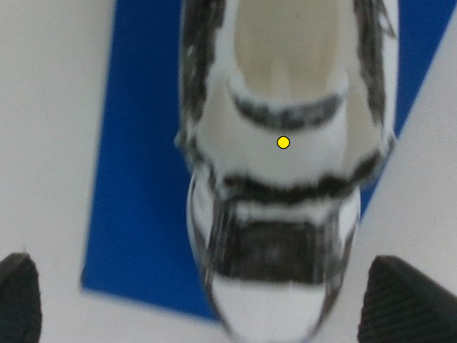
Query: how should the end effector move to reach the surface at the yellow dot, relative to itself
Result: right 0.025 m / up 0.021 m / forward 0.041 m
